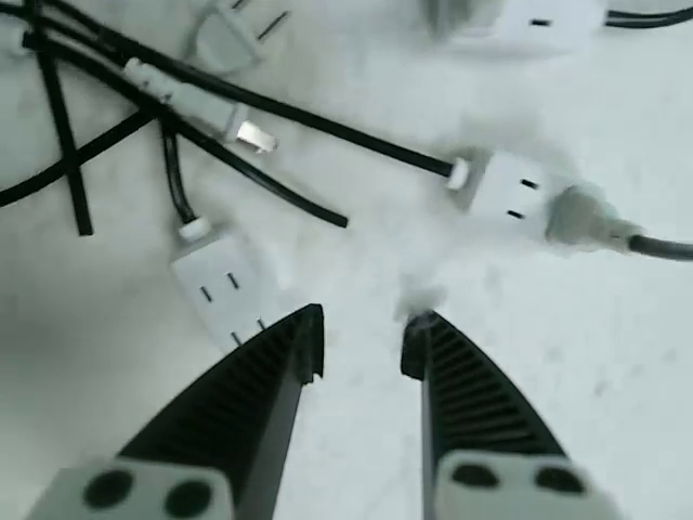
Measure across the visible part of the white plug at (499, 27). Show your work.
Physical span ≈ 5.6 cm
Endpoints: (434, 27), (600, 27)
Span in the image = 600 - 434 = 166 px
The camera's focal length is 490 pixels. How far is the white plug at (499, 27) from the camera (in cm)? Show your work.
Distance from the camera = focal length × physical span / span in the image = 490 × 5.6 / 166 = 16.5 cm
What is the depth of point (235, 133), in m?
0.177
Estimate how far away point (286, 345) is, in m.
0.120
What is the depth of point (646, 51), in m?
0.187
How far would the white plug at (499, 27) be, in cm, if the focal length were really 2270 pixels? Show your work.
Distance from the camera = focal length × physical span / span in the image = 2270 × 5.6 / 166 = 76.6 cm
